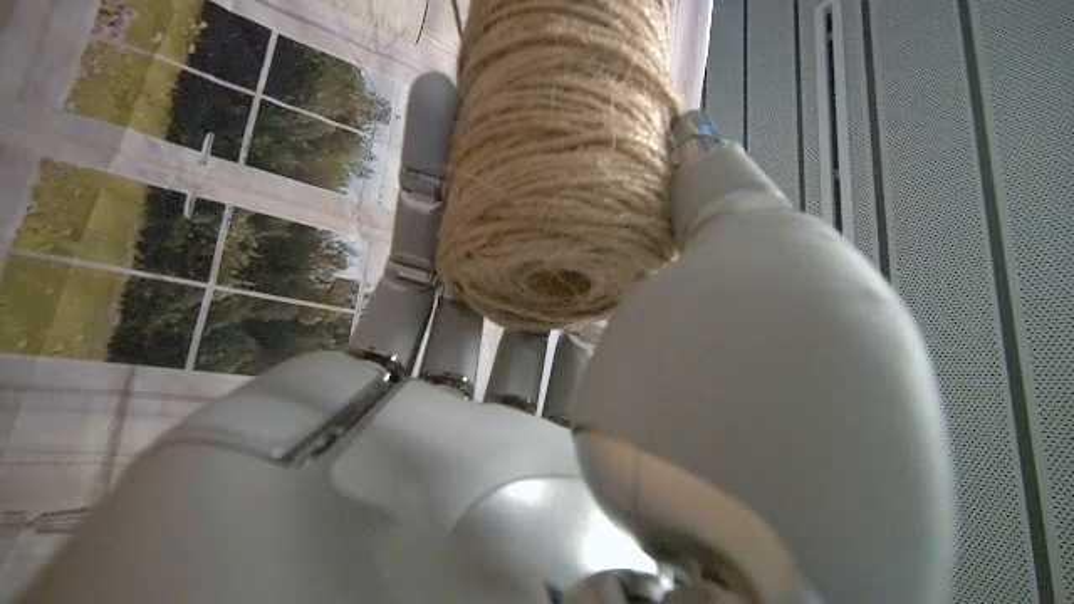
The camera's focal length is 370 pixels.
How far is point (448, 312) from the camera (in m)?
0.115
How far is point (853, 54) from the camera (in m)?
1.194
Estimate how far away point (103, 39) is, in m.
0.340
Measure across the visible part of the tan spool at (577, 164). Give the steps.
Real size ≈ 5.6 cm
Opposite edges: (450, 160), (670, 167)
Size in pixels = √((670 − 450)² + (167 − 160)²) = 220 px
